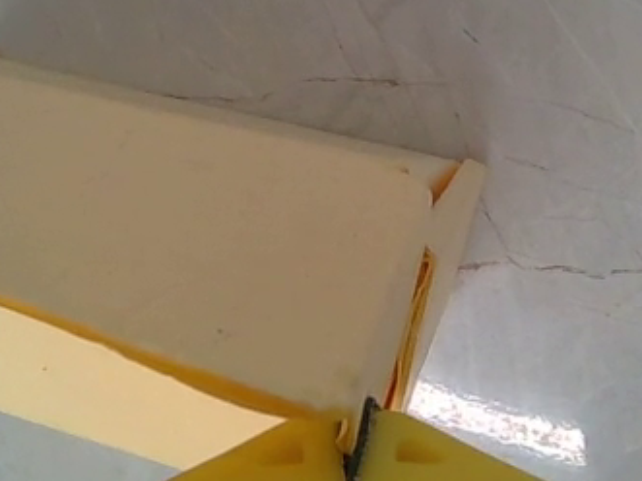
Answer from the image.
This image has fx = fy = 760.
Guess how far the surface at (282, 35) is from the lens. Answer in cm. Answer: 20.3 cm.
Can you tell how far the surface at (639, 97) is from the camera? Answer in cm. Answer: 18.5 cm.
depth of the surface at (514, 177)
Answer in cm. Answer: 19.8 cm.
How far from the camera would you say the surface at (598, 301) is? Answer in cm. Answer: 20.1 cm.
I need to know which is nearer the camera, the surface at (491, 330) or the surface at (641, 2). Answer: The surface at (641, 2).
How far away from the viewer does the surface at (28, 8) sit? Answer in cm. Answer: 21.9 cm.
